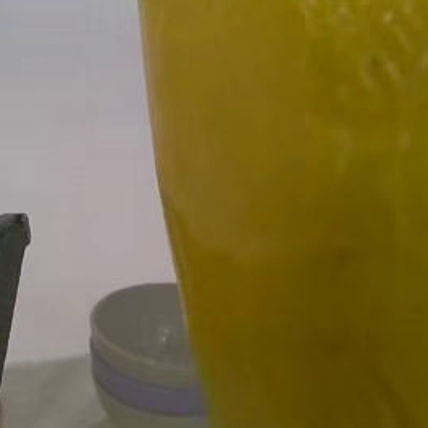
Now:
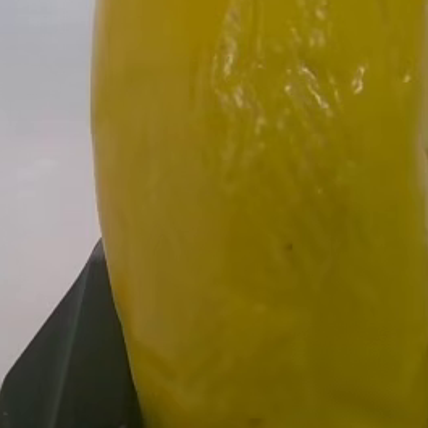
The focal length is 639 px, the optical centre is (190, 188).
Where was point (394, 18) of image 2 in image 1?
moved
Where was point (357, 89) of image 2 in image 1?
moved
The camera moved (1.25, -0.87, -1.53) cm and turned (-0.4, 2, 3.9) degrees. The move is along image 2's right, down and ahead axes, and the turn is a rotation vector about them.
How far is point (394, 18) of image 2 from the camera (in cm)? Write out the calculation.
Match in image 1: it moved, so can't triangulate
Depth by eye ≈ 5.8 cm
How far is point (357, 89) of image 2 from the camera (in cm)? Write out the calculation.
Match in image 1: it moved, so can't triangulate
Depth by eye ≈ 5.6 cm
